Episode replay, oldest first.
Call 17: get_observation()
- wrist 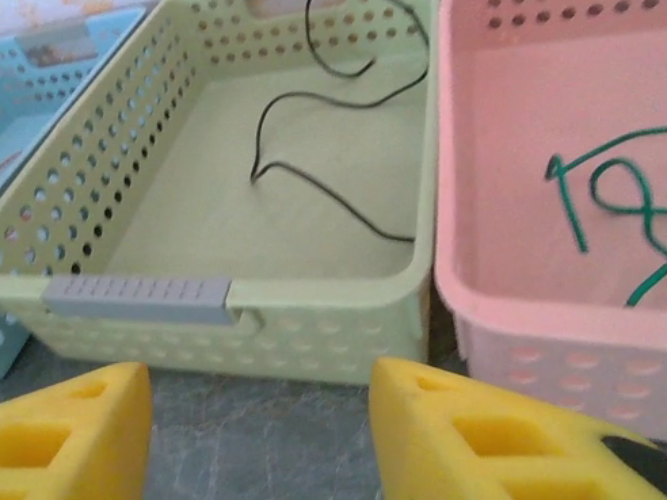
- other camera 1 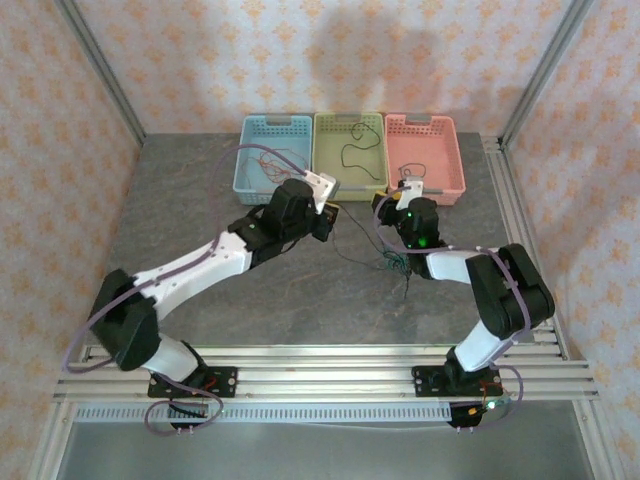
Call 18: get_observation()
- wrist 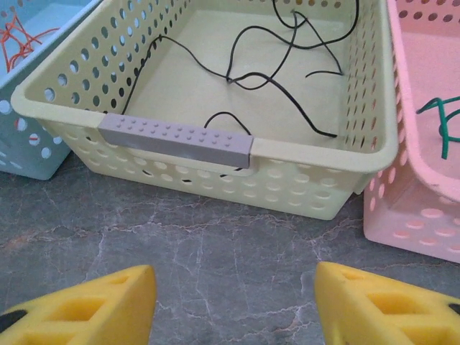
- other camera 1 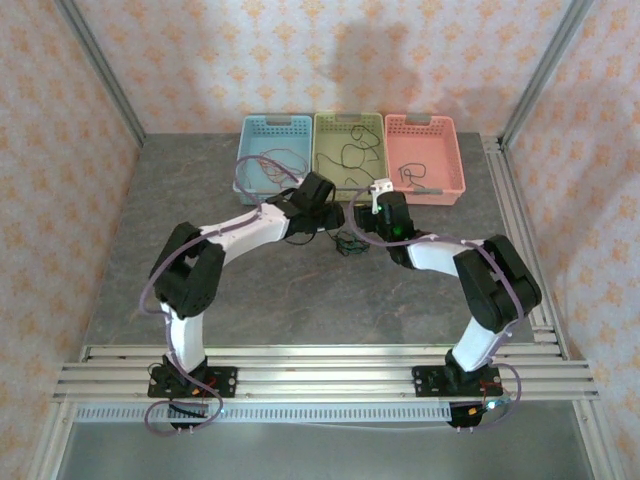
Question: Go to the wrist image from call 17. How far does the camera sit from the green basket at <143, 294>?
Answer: ~18.7 centimeters

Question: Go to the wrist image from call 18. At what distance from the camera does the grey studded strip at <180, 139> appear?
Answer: ~13.4 centimeters

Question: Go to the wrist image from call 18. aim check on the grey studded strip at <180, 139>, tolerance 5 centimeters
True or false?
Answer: true

